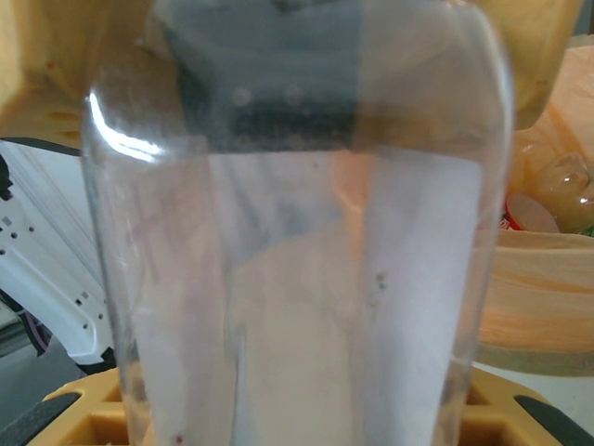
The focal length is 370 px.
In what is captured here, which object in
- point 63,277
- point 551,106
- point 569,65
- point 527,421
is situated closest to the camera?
point 527,421

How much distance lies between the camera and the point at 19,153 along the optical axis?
359 millimetres

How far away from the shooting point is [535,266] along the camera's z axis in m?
0.143

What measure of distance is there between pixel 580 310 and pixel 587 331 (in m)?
0.014

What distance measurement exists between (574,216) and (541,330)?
0.863ft

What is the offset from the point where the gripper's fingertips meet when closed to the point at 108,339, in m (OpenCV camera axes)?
(-0.211, 0.100, 0.315)

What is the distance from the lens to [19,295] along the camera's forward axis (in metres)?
0.370

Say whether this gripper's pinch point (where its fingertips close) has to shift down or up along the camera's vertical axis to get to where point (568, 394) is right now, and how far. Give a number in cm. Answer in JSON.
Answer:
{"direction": "down", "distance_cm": 5.6}

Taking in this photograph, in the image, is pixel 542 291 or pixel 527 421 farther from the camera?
pixel 542 291

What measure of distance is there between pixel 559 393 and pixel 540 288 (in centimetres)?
8.4

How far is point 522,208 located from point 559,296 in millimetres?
257

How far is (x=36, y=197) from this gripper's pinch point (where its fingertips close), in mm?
391

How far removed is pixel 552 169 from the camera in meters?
0.352

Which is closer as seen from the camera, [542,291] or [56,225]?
[542,291]

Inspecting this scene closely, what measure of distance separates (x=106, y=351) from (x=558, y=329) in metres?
0.422

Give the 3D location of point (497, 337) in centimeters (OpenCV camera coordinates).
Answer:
(10.0, 5.8, 18.0)

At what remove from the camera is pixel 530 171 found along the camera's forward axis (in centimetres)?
36.3

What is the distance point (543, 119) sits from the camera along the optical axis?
0.335m

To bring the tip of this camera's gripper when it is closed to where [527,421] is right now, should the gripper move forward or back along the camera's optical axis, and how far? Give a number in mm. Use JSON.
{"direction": "back", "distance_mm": 38}

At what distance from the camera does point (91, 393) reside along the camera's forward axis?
0.208ft

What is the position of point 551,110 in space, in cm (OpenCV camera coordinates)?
(23.3, -10.0, 32.8)

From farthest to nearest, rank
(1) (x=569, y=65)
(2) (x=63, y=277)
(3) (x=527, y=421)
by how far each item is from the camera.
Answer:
(2) (x=63, y=277)
(1) (x=569, y=65)
(3) (x=527, y=421)

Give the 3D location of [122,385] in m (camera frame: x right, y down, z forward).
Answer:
(-0.031, 0.030, 0.065)

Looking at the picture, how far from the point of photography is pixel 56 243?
384mm

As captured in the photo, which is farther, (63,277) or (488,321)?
(63,277)

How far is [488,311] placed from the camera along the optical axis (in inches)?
6.69

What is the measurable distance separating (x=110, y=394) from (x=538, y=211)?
413 mm
